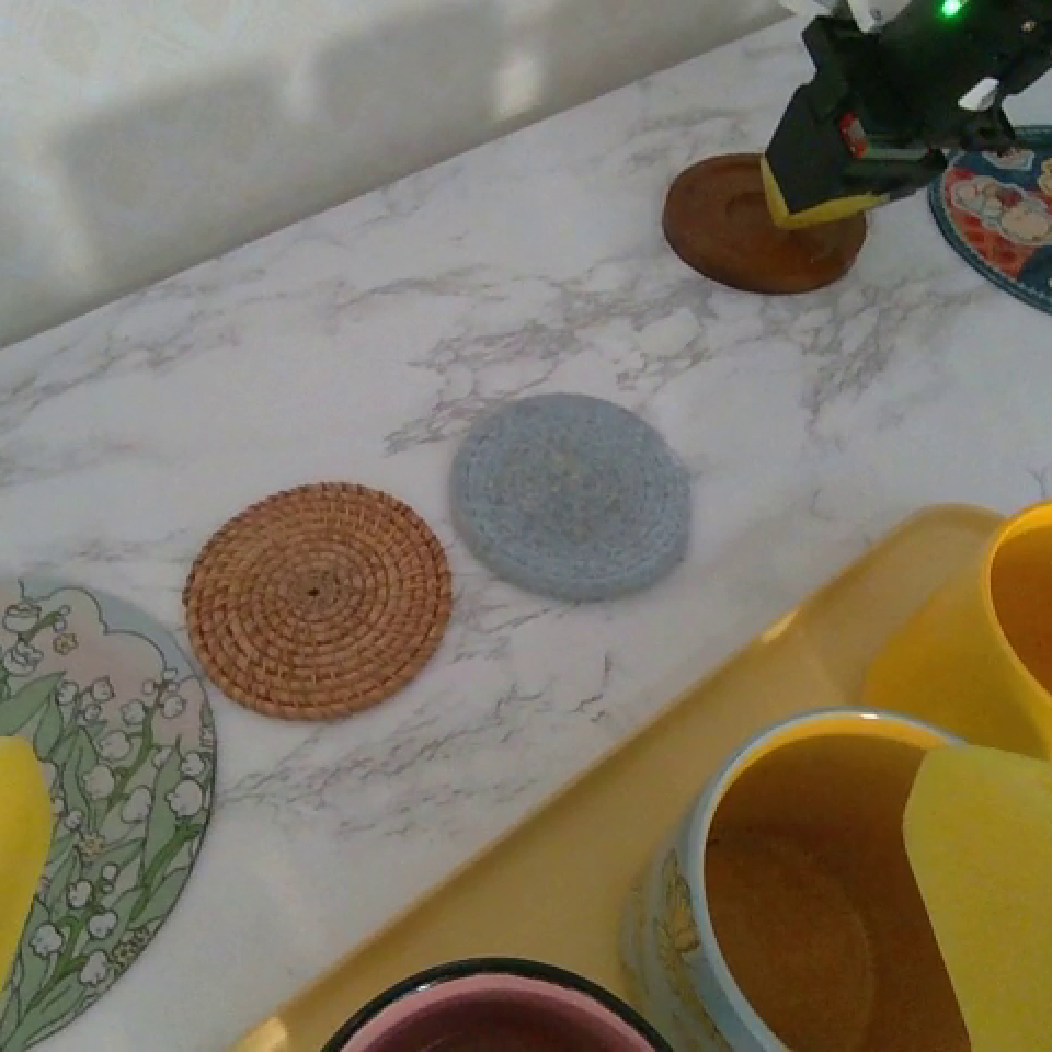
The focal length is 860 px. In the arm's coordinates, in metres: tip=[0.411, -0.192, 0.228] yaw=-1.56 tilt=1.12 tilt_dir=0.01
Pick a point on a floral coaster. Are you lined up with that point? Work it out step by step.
Floral coaster: at (79, 726)
Spot straight below the gripper: (474, 998)
Error right in the picture ≈ -0.150 m
Error up in the picture ≈ 0.087 m
Picture right, in the arm's axes = (cos(yaw), sin(yaw)) = (cos(-1.56), sin(-1.56)) = (0.011, -1.000)
Picture up, in the arm's axes = (-sin(yaw), cos(yaw)) = (1.000, 0.011)
Move = error right · picture right + error up · picture up = -0.150 · (0.011, -1.000) + 0.087 · (1.000, 0.011) = (0.085, 0.151) m
Target = tip + move = (0.411, -0.192) + (0.085, 0.151) = (0.496, -0.041) m
Length of the move = √(0.085² + 0.151²) = 0.173 m
Lined up (within 0.02 m)? 0.173 ≥ 0.02, so no
